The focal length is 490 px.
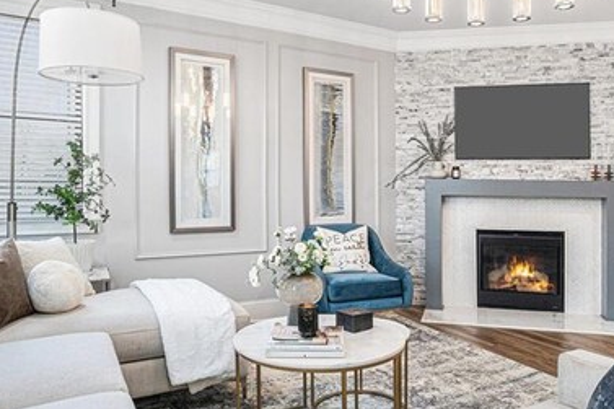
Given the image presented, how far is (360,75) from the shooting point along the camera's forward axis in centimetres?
483

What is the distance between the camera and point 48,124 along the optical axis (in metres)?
3.67

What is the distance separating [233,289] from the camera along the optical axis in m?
4.32

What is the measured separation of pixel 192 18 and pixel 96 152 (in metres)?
1.32

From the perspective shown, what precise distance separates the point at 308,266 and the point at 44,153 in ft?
7.88

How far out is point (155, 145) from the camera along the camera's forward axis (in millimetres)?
4006

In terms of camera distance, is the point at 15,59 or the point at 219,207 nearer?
the point at 15,59

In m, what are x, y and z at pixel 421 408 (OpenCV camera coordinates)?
(0.61, 1.07, 2.59)

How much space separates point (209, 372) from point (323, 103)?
2842 millimetres

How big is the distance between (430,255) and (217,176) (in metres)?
2.14

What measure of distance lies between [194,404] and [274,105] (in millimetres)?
2623

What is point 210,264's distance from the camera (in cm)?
423

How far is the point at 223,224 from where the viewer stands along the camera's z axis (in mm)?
4273

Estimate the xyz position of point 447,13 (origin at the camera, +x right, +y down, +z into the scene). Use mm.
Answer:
(1263, -1710, 4290)

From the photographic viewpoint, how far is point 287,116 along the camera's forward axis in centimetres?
451

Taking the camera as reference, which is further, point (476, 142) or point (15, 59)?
point (476, 142)

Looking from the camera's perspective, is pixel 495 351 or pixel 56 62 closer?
pixel 56 62

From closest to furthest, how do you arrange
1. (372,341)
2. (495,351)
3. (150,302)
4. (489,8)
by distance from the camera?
(372,341)
(150,302)
(495,351)
(489,8)

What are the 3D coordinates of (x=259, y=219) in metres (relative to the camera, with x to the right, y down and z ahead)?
(-0.40, 0.13, 4.42)

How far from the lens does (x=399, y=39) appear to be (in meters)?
4.94

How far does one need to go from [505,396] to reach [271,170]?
2.65m

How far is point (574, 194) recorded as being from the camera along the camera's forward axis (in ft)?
14.2

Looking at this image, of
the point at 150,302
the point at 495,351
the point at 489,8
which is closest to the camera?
the point at 150,302
